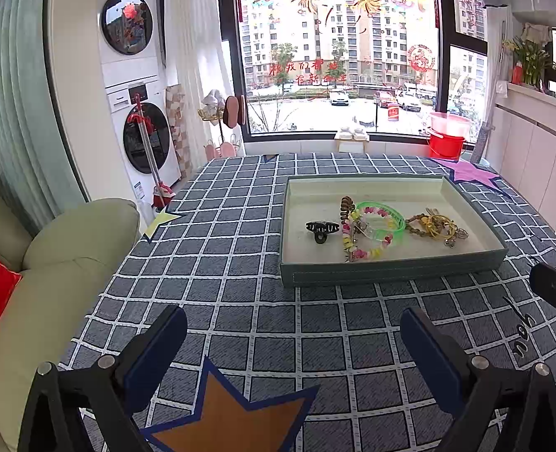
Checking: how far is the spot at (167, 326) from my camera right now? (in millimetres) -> 83
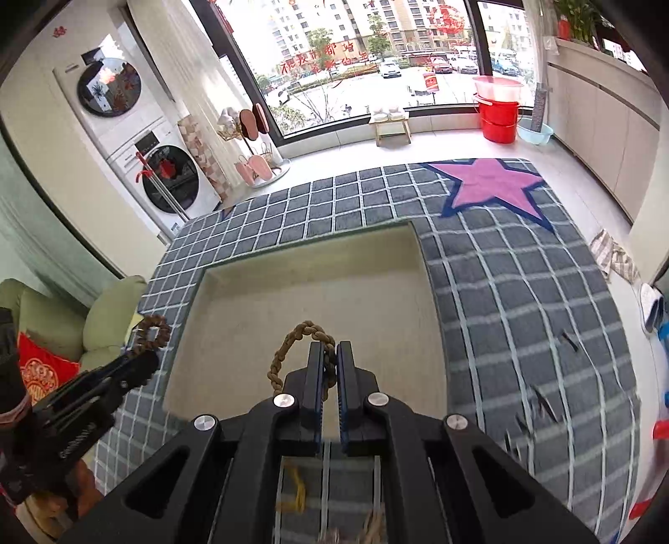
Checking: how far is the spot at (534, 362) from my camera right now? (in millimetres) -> 163
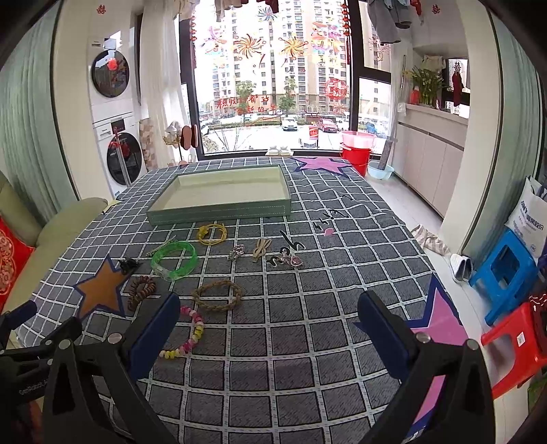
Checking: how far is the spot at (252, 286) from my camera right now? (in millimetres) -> 261
